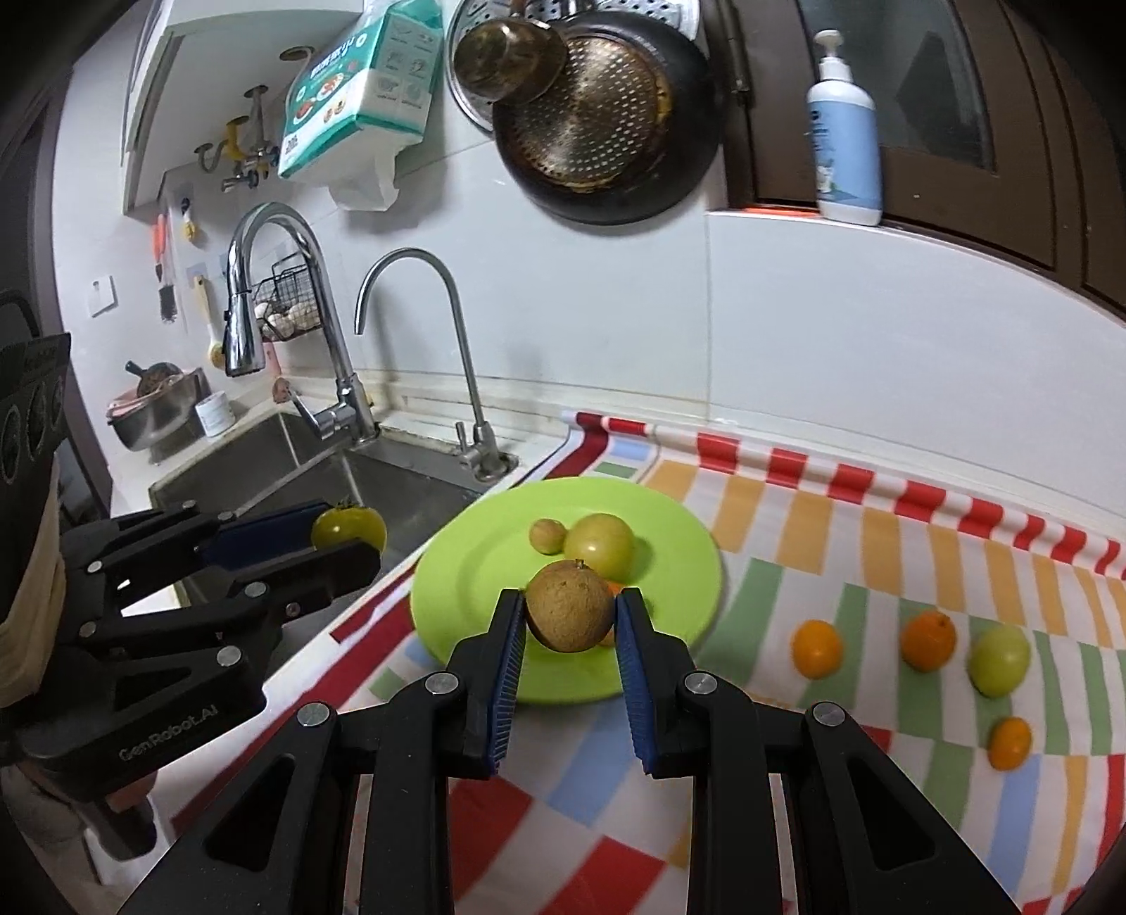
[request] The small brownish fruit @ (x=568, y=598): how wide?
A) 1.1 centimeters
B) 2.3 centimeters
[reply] B
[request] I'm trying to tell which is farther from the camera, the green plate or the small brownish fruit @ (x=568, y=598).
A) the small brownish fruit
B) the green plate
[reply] B
